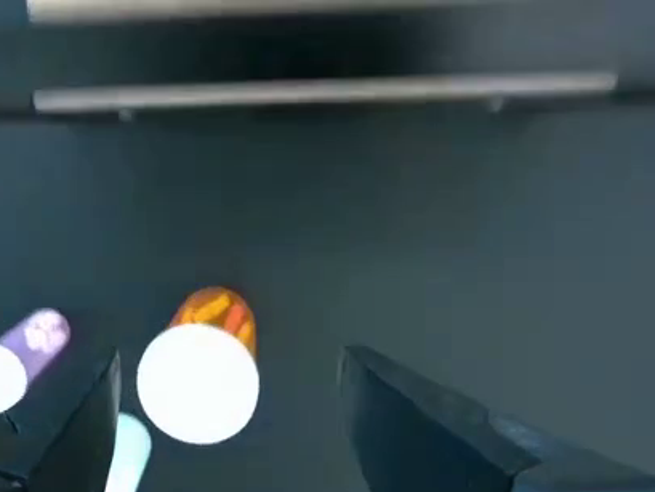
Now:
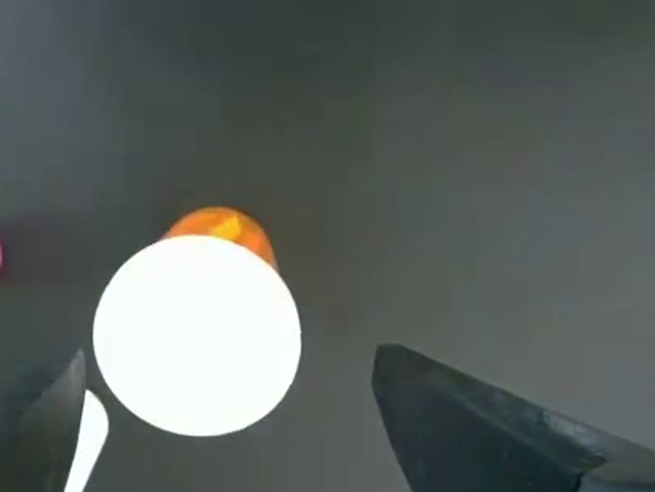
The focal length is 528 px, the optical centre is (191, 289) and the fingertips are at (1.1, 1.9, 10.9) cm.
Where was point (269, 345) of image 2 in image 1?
[237, 386]
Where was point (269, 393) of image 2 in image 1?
[239, 414]
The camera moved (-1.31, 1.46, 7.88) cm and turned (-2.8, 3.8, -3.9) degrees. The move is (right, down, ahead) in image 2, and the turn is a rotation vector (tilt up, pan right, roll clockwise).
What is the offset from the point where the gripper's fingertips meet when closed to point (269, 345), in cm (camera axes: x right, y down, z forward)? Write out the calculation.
Same point in image 1: (237, 386)
Lens distortion: small
Without the rotation = (237, 386) rotated by (2.8, -3.8, 3.9) degrees = (196, 361)
Parallax in x = 196 − 269 = -73 px
Pixels from centre = 196 − 191 = 5 px
Depth = (focal length × move right − pixels from centre × move ahead) / parallax = (528 × (-1.31) − 5 × 7.88) / (-73) = (-691.68 − 39.4) / (-73) = -731.08 / (-73) = 10.0 cm
Right of the camera = (x − centre x) × depth / focal length = (269 − 191) × 10.0 / 528 = 1.5 cm
Down from the camera = (y − centre y) × depth / focal length = (345 − 289) × 10.0 / 528 = 1.1 cm
Offset = (right, down, depth) − fingertips = (1.5, 1.1, 10.0) − (1.1, 1.9, 10.9) = (0.4, -0.8, -0.9) cm
Is that point where the fingertips would close? maybe
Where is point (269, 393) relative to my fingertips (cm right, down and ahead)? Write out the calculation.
Same point in image 1: (239, 414)
Lens distortion: small
Without the rotation = (239, 414) rotated by (2.8, -3.8, 3.9) degrees = (196, 388)
Parallax in x = 196 − 269 = -73 px
Pixels from centre = 196 − 191 = 5 px
Depth = (focal length × move right − pixels from centre × move ahead) / parallax = (528 × (-1.31) − 5 × 7.88) / (-73) = (-691.68 − 39.4) / (-73) = -731.08 / (-73) = 10.0 cm
Right of the camera = (x − centre x) × depth / focal length = (269 − 191) × 10.0 / 528 = 1.5 cm
Down from the camera = (y − centre y) × depth / focal length = (393 − 289) × 10.0 / 528 = 2.0 cm
Offset = (right, down, depth) − fingertips = (1.5, 2.0, 10.0) − (1.1, 1.9, 10.9) = (0.4, 0.1, -0.9) cm
Is that point where the fingertips would close? yes
